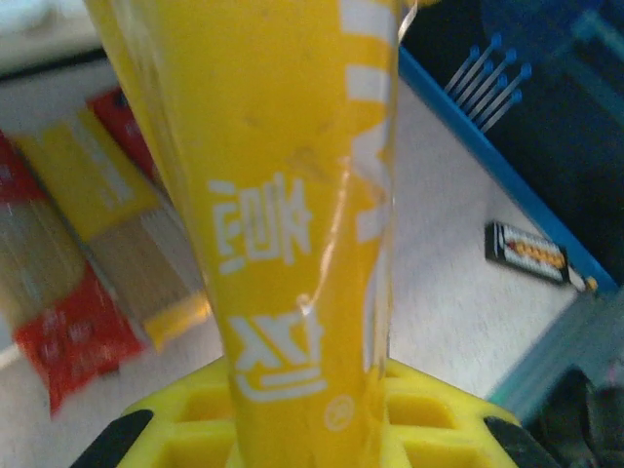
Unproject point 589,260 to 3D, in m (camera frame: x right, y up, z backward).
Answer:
(0.490, -0.048, -0.663)

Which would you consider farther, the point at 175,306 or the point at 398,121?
the point at 398,121

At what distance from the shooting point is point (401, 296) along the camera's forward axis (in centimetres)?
52.3

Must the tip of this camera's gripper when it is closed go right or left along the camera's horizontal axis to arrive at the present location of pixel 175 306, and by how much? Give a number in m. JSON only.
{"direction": "left", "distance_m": 0.128}

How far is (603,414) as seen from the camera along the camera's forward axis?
400mm

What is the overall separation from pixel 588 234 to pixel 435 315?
1.180ft

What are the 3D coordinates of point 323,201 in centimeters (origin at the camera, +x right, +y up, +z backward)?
(0.2, 0.5, -5.4)

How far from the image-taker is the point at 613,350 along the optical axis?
22.94 inches

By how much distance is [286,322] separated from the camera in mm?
53

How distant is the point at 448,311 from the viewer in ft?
1.75

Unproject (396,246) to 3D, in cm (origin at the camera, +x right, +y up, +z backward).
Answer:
(12.4, -1.9, -55.7)

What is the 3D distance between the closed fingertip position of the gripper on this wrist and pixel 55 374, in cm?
30.4

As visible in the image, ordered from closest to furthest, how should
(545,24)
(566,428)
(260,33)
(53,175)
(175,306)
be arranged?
(260,33), (175,306), (53,175), (566,428), (545,24)

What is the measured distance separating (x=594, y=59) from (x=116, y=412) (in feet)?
2.52

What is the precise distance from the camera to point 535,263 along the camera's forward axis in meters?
0.59

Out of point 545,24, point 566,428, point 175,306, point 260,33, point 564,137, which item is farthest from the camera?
point 564,137

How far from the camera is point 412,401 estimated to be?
6.8cm

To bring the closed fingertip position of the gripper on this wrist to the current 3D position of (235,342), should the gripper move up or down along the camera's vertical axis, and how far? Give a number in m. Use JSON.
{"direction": "up", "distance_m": 0.018}

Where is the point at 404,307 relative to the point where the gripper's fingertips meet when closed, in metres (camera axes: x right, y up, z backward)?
(0.124, -0.067, -0.424)

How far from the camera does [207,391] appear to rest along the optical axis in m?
0.07

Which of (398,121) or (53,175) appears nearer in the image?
(53,175)

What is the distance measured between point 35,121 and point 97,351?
0.35 m

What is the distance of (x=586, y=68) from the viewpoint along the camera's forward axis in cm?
56.0

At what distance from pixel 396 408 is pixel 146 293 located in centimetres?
33.0

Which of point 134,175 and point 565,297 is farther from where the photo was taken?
point 565,297

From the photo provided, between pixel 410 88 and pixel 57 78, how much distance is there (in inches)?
23.11

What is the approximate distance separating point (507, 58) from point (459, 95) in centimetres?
11.2
